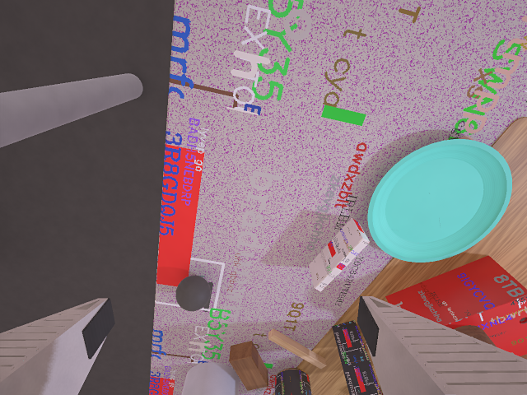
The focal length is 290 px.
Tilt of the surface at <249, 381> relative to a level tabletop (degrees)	0 deg
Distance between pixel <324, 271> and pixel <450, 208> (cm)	14.9 centimetres
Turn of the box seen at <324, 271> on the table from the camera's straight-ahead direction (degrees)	34 deg
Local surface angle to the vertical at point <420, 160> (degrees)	66 deg
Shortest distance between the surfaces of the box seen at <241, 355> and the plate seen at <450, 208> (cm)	22.2 centimetres
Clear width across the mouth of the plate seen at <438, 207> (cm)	13.3 centimetres
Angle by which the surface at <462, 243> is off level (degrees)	29 deg
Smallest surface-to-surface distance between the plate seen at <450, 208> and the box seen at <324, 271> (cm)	0.7 centimetres
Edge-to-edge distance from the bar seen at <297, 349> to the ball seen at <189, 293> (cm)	10.8 centimetres
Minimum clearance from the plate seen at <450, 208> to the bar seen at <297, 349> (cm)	18.3 centimetres
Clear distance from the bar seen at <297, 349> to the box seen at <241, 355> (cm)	2.9 centimetres
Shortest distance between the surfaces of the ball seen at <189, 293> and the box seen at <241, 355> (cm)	10.6 centimetres
